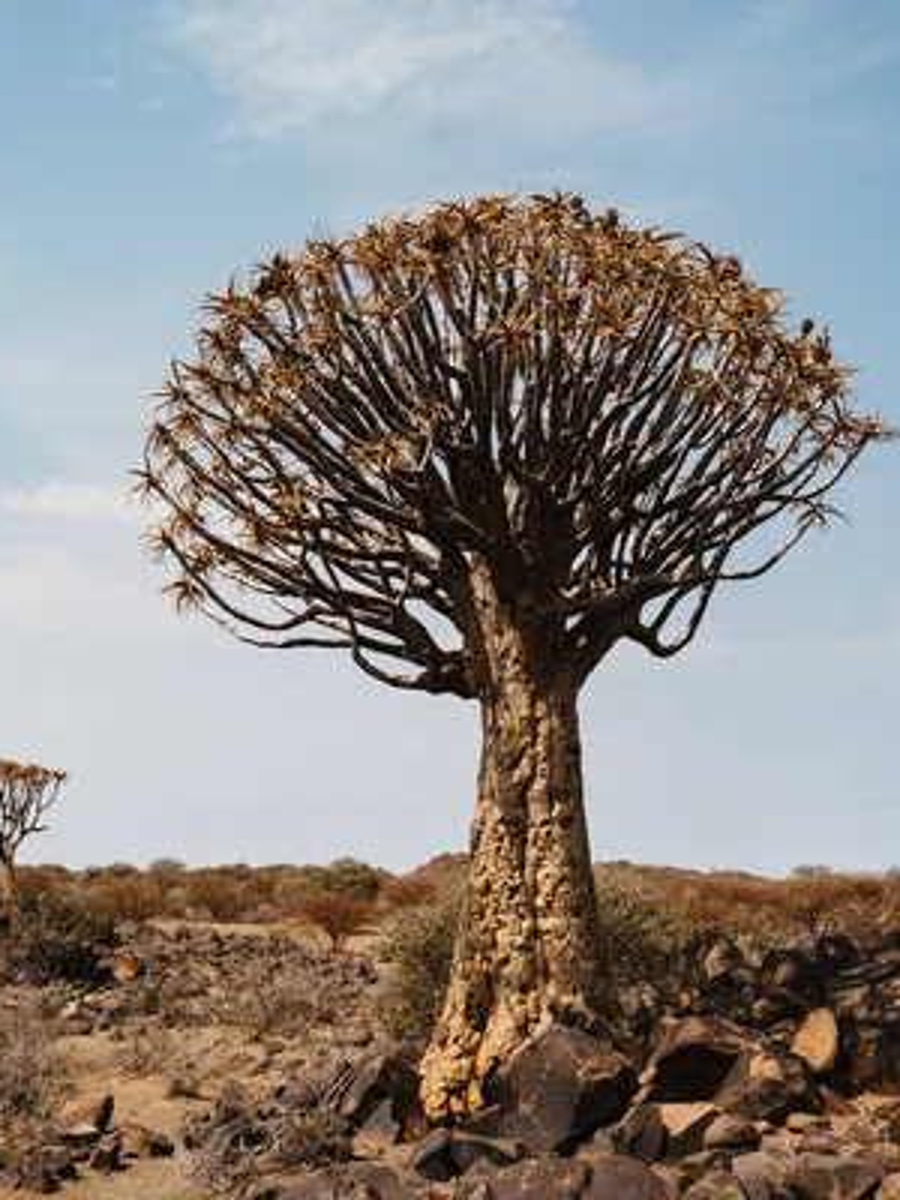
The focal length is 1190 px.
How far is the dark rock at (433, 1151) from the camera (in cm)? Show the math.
Edges: (437, 1129), (437, 1181)
True size ≈ 31.7 cm
Size in the image = 1181 - 1129 = 52 px
Distance = focal length × true size / size in the image = 1190 × 31.7 / 52 = 725.4 cm
